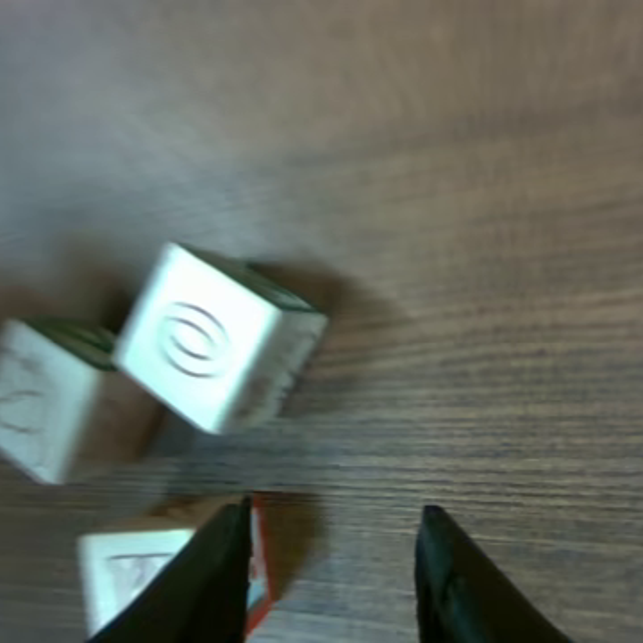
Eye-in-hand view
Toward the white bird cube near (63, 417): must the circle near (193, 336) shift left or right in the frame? Left.
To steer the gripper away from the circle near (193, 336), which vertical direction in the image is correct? Down.
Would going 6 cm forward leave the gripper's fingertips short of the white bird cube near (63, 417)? Nope.
